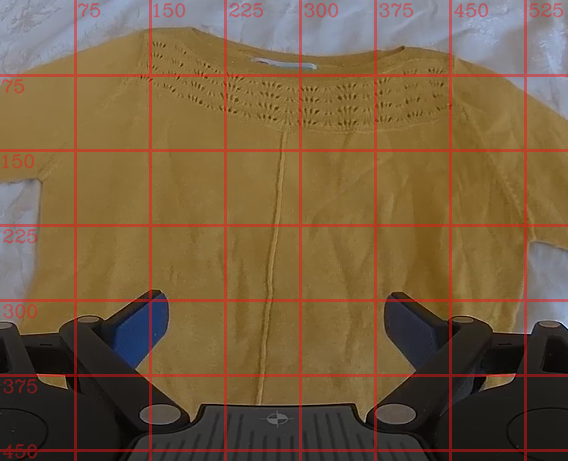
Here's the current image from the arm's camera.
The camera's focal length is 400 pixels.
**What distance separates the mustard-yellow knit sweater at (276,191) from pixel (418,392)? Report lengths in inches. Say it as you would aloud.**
nine inches

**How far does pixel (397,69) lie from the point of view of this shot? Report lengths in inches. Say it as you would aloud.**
twelve inches

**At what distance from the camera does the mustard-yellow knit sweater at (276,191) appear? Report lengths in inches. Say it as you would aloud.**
eleven inches

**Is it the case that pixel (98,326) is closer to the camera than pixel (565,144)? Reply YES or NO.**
YES

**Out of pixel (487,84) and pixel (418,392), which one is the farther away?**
pixel (487,84)

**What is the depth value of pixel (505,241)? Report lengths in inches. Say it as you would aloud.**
ten inches

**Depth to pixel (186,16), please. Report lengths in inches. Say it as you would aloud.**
thirteen inches

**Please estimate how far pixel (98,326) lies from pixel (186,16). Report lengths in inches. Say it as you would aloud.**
fourteen inches

